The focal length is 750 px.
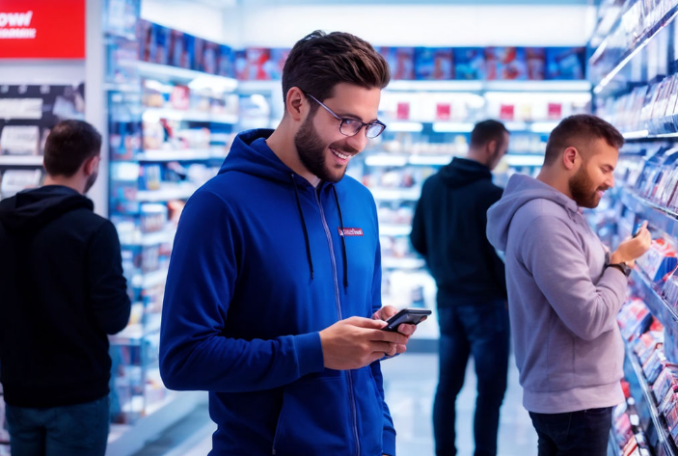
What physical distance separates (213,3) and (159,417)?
4.11 meters

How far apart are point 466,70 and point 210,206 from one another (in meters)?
6.11

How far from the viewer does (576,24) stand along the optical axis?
7.34 meters

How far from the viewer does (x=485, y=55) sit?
24.1 feet

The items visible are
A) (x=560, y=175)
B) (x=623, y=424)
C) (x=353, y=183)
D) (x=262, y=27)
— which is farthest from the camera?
(x=262, y=27)

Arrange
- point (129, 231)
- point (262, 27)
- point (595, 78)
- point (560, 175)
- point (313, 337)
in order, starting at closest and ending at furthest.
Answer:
point (313, 337), point (560, 175), point (129, 231), point (595, 78), point (262, 27)

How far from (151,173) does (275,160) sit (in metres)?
3.63

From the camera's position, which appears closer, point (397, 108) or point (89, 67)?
point (89, 67)

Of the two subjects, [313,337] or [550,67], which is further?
[550,67]

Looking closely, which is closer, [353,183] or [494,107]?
[353,183]

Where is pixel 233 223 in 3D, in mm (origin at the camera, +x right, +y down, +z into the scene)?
(-236, -11, 1688)

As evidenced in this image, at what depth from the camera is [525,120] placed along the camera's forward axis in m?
7.35

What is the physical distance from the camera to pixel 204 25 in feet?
23.5

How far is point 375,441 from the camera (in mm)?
1855

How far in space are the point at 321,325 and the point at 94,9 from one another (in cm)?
310

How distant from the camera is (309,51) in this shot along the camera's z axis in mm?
1774

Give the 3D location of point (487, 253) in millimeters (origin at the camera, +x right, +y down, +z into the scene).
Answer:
(851, 144, 4301)

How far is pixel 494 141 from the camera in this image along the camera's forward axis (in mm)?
4441

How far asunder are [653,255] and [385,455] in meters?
1.71

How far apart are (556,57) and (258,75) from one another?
2.94 meters

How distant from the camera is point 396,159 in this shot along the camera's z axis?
24.7 feet

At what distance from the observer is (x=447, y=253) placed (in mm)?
4363

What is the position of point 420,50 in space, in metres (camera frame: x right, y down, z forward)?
(0.80, -1.75, 7.40)
